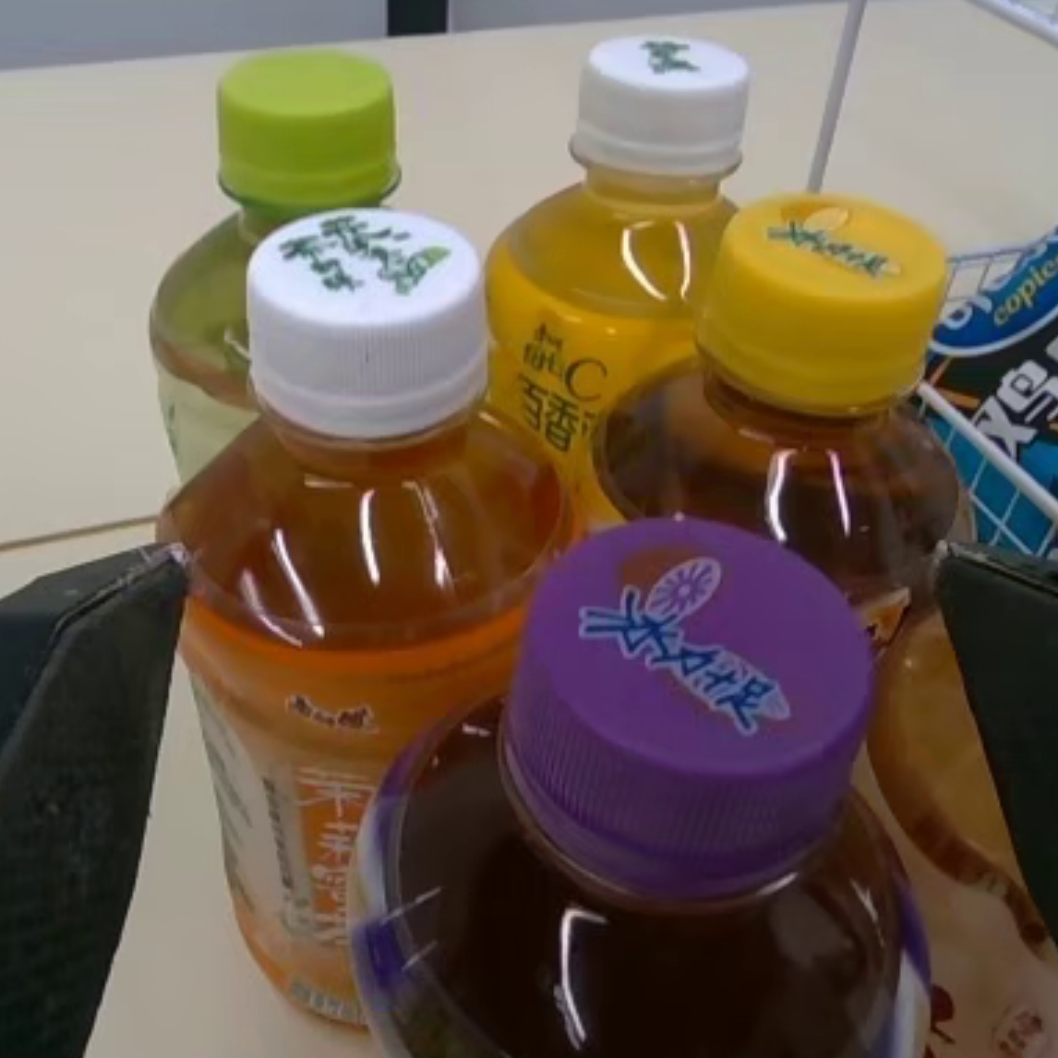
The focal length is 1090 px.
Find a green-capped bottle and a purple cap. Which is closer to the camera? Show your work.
Green-capped bottle: pixel (306, 114), depth: about 18.3 cm
Purple cap: pixel (685, 715), depth: about 8.2 cm
Compare the depths: 8.2 < 18.3
Closer: purple cap
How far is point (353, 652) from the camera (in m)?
0.139
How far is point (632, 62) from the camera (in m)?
0.190
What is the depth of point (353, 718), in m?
0.144
